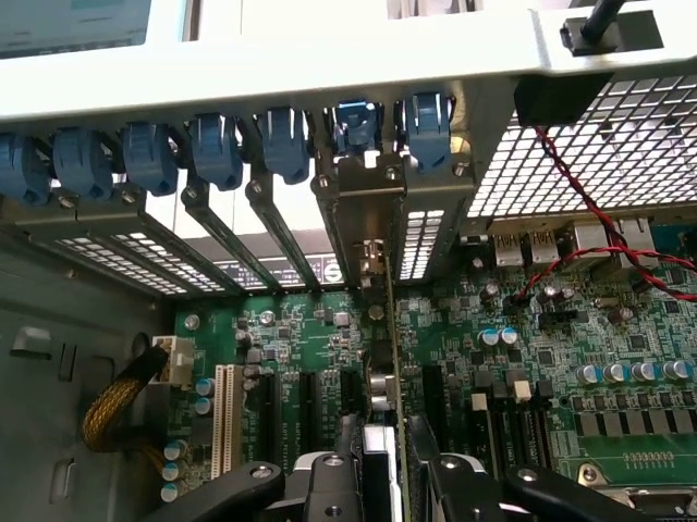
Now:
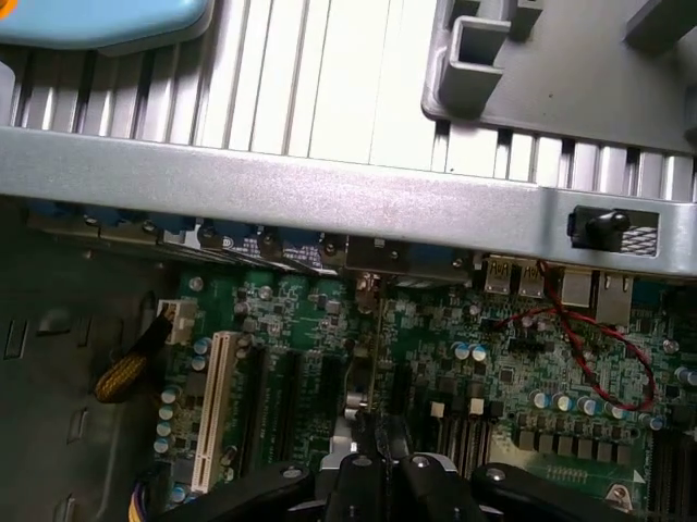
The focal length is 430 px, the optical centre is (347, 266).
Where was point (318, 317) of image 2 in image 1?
[328, 332]
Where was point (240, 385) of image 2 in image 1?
[252, 426]
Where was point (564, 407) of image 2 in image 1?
[620, 377]
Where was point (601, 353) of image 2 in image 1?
[640, 313]
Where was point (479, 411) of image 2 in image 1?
[526, 395]
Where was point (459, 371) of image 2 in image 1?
[492, 362]
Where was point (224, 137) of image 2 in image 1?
hidden
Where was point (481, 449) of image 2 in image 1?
[541, 444]
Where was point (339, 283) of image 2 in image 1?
[344, 293]
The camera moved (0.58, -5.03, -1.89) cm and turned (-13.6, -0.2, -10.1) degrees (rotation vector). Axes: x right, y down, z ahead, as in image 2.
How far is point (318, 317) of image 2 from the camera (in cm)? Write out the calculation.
Match in image 1: (328, 332)
Lens distortion: small
Without the rotation = (328, 332) rotated by (13.6, 0.2, 10.1) degrees = (327, 226)
Disparity in y = 226 − 317 = -91 px
Pixels from centre = 226 − 266 = -40 px
Depth = (focal length × move down − pixels from centre × move ahead) / disparity = (430 × (-5.03) − (-40) × (-1.89)) / (-91) = (-2162.9 − 75.6) / (-91) = -2238.5 / (-91) = 24.6 cm
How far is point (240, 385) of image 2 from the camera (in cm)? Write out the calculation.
Match in image 1: (252, 426)
Lens distortion: small
Without the rotation = (252, 426) rotated by (13.6, 0.2, 10.1) degrees = (242, 300)
Disparity in y = 300 − 385 = -85 px
Pixels from centre = 300 − 266 = 34 px
Depth = (focal length × move down − pixels from centre × move ahead) / disparity = (430 × (-5.03) − 34 × (-1.89)) / (-85) = (-2162.9 − (-64.26)) / (-85) = -2098.64 / (-85) = 24.7 cm
